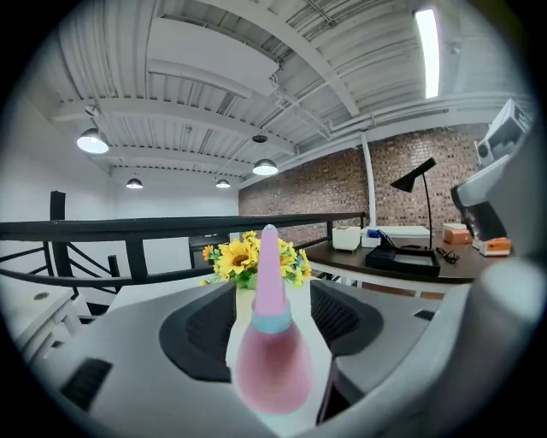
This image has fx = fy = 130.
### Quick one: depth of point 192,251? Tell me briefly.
That's 5.39 m.

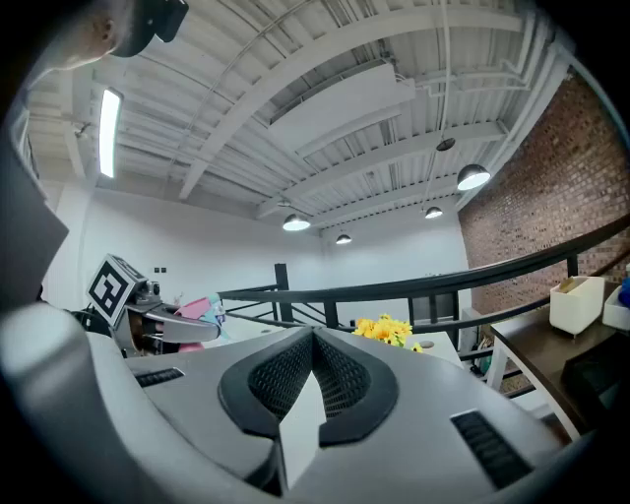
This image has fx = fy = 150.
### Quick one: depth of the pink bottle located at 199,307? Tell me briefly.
That's 0.19 m.

